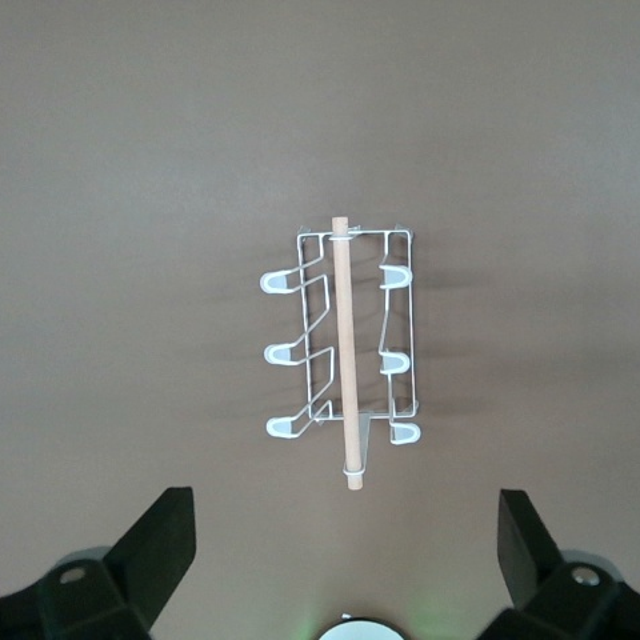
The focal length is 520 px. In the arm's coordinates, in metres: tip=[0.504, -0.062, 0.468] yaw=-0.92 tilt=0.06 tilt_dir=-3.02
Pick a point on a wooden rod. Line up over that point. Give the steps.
Wooden rod: at (340, 223)
Where the gripper would land: (383, 321)
Offset right in the image ≈ -0.029 m
Offset up in the image ≈ 0.109 m
Image right, in the arm's axes = (cos(yaw), sin(yaw)) = (cos(-0.92), sin(-0.92)) = (0.606, -0.796)
Image up, in the arm's axes = (-sin(yaw), cos(yaw)) = (0.796, 0.606)
Move = offset right × image right + offset up × image up = -0.029 × (0.606, -0.796) + 0.109 × (0.796, 0.606) = (0.069, 0.089) m
Goal = tip + move = (0.504, -0.062) + (0.069, 0.089) = (0.573, 0.027) m
Distance to move = √(0.069² + 0.089²) = 0.113 m
Already lined up (within 0.02 m)? 0.113 ≥ 0.02, so no
